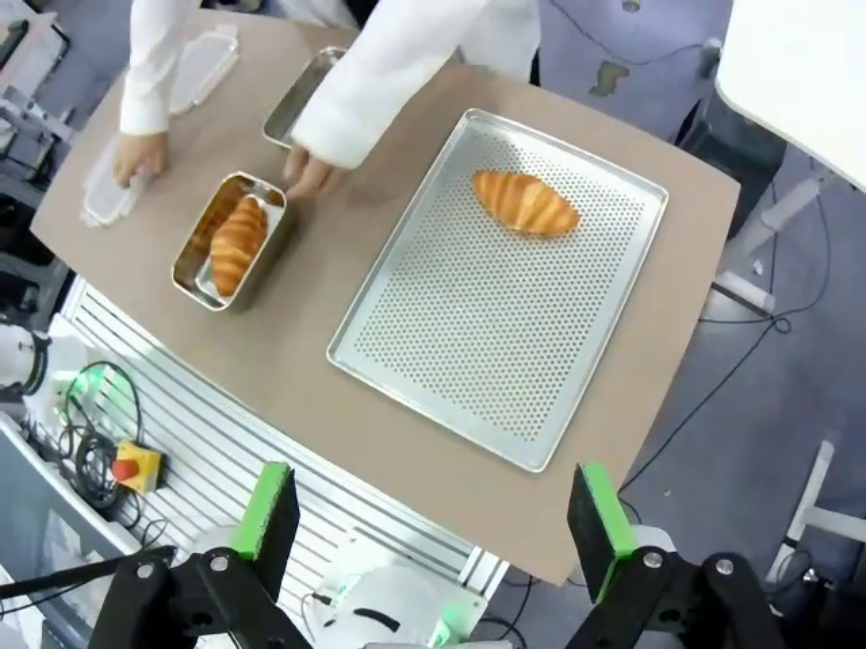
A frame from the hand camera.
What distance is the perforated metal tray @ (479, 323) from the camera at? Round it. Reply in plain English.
Along the camera's viewing axis, the perforated metal tray @ (479, 323) is 24 in out.

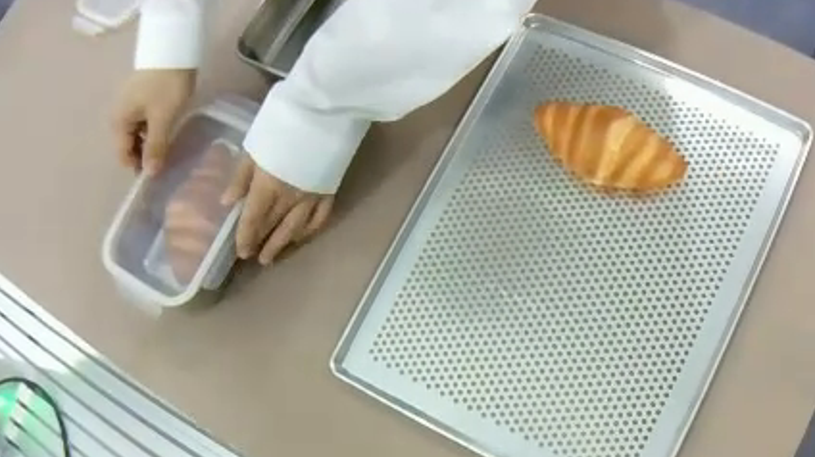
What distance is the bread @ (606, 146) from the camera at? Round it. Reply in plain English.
Along the camera's viewing axis, the bread @ (606, 146) is 23 in out.

